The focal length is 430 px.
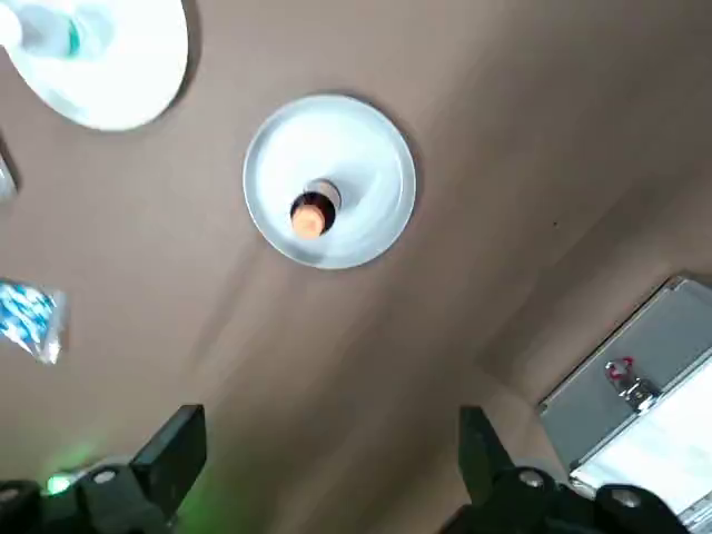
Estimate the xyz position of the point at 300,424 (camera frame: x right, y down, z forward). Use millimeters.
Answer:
(-80, 214, 608)

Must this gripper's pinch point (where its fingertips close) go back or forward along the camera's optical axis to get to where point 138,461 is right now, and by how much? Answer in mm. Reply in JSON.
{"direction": "back", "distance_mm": 48}

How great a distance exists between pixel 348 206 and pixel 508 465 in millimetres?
399

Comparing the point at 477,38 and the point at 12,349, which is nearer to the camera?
the point at 477,38

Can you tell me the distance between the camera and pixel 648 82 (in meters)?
0.426

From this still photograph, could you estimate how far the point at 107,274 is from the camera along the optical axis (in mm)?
529

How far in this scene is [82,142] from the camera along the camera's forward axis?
0.469m

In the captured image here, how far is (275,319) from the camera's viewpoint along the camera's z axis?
54.5 cm

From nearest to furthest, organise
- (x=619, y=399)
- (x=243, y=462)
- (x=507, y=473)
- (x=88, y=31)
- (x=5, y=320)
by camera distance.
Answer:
(x=507, y=473), (x=88, y=31), (x=619, y=399), (x=5, y=320), (x=243, y=462)

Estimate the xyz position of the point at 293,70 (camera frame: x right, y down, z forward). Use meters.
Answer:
(-0.065, -0.205, 0.434)

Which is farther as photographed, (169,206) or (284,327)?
(284,327)

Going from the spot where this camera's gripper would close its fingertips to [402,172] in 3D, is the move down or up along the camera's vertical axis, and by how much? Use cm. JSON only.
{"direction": "up", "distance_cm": 15.8}

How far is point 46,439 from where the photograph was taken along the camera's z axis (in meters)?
0.639

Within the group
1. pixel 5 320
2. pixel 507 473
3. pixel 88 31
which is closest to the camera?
pixel 507 473

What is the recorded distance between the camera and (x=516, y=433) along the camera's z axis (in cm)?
60.1

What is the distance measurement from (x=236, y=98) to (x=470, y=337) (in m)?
0.388

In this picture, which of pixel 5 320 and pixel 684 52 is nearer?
pixel 684 52

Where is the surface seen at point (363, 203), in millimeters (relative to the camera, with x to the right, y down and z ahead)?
(6, -78, 479)

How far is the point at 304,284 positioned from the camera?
525 mm

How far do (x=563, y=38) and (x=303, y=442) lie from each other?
58.5cm

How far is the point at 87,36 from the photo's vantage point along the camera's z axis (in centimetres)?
40.4

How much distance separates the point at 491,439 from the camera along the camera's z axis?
0.375 feet

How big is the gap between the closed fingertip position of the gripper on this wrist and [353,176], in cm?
34.9

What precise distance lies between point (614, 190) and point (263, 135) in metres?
0.384

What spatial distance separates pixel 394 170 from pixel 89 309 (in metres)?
0.423

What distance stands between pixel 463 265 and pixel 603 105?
218 millimetres

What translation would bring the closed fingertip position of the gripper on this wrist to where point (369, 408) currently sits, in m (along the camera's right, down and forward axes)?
(0.025, 0.136, 0.437)
